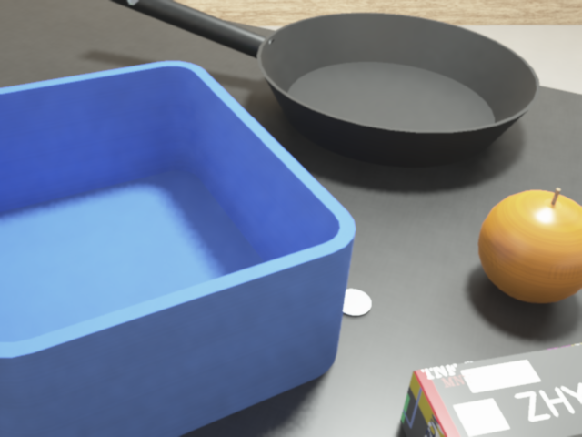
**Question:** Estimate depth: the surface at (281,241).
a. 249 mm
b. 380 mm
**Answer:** b.

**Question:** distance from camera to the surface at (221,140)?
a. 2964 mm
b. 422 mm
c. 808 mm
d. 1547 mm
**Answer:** b.

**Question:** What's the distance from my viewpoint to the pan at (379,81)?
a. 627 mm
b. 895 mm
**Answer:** a.

